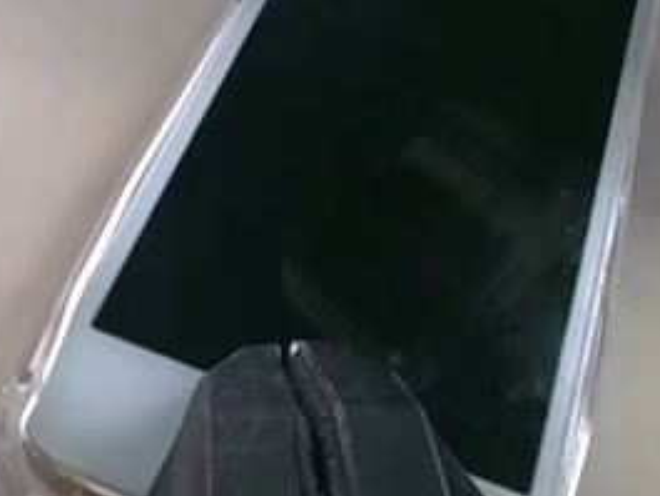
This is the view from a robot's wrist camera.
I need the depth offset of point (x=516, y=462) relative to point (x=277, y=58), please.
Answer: Roughly -0.031 m
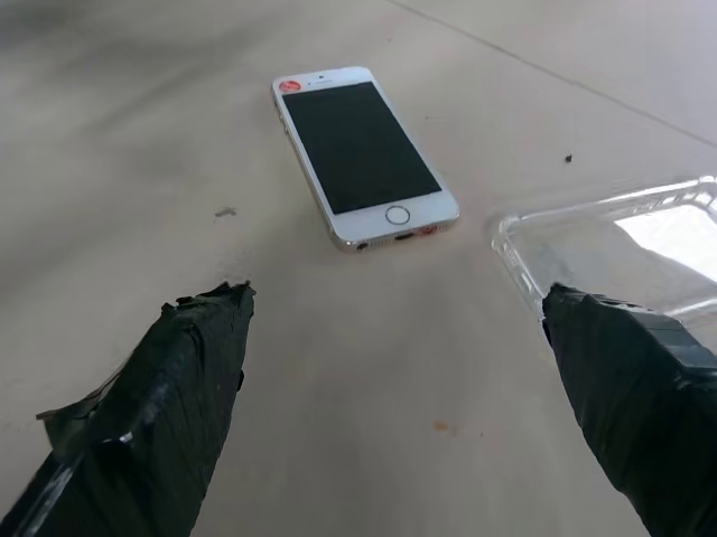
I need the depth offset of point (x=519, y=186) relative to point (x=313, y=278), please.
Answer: Roughly 0.032 m
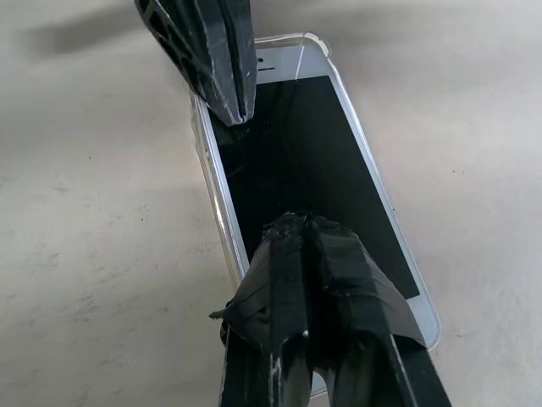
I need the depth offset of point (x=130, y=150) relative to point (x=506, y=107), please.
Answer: Roughly -0.030 m
